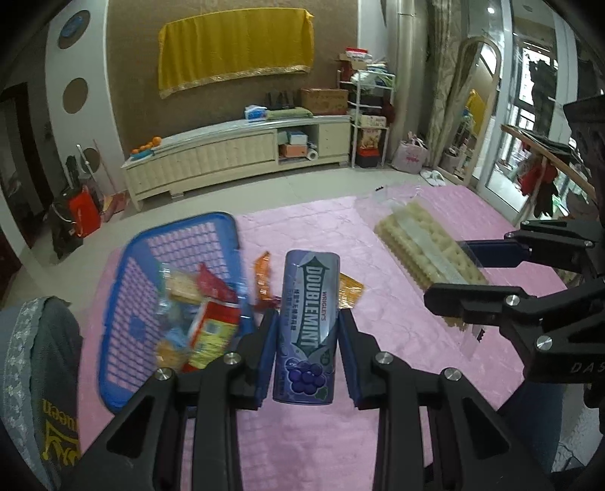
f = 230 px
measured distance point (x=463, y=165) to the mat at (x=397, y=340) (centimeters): 233.5
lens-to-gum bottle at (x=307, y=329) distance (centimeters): 10.2
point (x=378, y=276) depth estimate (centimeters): 38.9
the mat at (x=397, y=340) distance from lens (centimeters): 29.9
